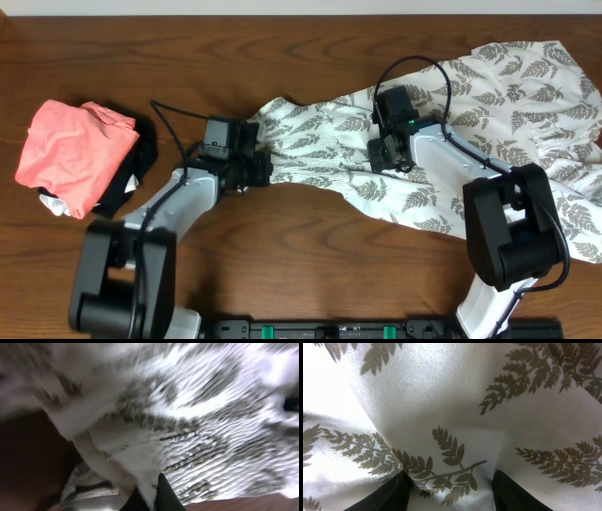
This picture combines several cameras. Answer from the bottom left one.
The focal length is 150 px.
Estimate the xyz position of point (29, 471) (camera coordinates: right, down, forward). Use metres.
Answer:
(-0.070, 0.025, 0.086)

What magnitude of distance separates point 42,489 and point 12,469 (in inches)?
0.76

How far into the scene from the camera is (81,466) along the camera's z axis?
0.094m

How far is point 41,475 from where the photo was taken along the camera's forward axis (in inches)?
3.49

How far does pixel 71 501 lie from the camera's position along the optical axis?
0.092 m

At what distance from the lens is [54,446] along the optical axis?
8.9cm

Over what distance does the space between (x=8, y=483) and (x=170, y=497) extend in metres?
0.089

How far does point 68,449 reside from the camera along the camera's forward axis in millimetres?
92

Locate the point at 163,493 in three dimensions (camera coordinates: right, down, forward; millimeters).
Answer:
(6, 29, 66)

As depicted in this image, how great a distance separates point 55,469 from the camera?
0.299ft

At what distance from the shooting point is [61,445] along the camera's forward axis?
9.0cm

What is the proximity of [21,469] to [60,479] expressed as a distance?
2.1cm

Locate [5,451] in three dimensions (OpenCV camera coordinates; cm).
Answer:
(-7.8, 1.3, 8.1)

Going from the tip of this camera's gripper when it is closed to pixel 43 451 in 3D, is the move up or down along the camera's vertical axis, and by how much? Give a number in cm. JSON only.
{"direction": "up", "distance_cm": 2.0}

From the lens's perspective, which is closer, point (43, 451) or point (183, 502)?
point (43, 451)

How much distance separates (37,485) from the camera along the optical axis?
0.089m

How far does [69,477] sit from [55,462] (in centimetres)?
1.2

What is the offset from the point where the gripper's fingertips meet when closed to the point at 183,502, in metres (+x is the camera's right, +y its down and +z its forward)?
(0.031, 0.033, 0.040)

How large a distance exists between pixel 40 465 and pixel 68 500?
27 millimetres

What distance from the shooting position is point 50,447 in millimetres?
89
